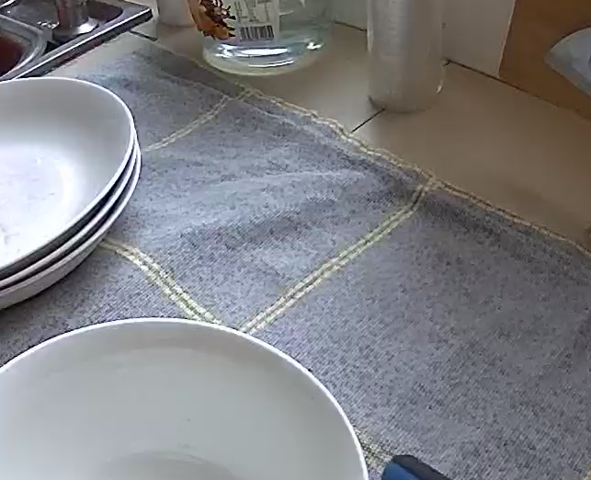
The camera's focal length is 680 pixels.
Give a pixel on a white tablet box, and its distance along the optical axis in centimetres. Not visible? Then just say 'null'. null
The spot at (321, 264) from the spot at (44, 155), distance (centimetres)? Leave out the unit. 17.8
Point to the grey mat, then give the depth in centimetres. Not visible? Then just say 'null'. (467, 313), 30.4 cm
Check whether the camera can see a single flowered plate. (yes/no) No.
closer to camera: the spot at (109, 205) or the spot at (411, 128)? spot at (109, 205)
